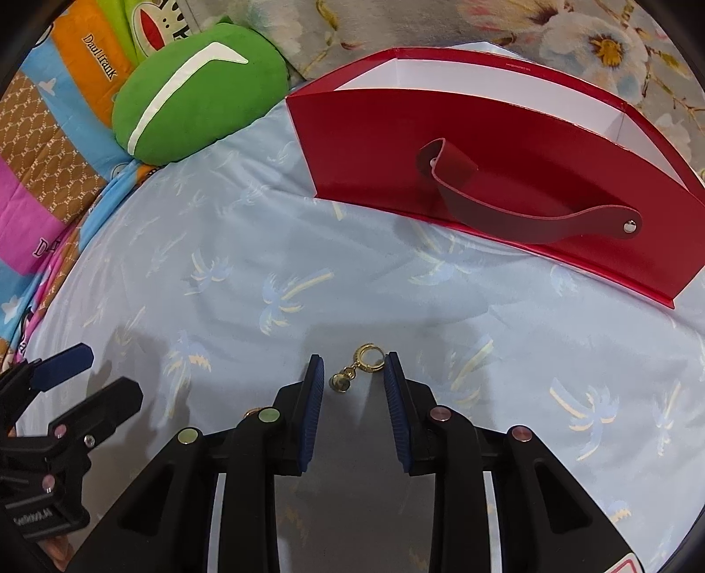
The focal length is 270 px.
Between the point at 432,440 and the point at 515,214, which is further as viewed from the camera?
the point at 515,214

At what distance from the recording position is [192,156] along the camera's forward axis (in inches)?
14.38

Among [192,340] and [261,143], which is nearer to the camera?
[192,340]

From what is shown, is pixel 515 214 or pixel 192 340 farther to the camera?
pixel 192 340

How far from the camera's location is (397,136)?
0.135m

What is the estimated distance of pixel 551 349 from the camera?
113 mm

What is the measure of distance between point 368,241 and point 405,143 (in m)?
0.065

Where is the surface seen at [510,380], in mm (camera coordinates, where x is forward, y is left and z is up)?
(111, -75, -40)

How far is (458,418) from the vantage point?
0.242ft

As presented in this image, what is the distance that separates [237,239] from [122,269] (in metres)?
0.166

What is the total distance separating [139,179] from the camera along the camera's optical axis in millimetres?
355

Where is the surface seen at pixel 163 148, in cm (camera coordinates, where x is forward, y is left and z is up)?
(34.0, 33.5, 26.0)

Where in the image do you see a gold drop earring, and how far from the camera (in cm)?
(361, 364), 12.8 cm

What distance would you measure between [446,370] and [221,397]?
0.387 feet

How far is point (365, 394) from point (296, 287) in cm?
7.7

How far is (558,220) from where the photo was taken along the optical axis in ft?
0.324

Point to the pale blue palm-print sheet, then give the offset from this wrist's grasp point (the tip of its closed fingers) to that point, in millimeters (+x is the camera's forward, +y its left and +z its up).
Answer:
(309, 247), offset (49, 31, 69)

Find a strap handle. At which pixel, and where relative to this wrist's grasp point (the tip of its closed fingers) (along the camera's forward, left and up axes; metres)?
[528, 220], offset (-0.025, -0.079, 0.072)

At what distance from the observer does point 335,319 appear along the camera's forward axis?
0.480 feet

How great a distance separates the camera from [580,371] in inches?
4.06
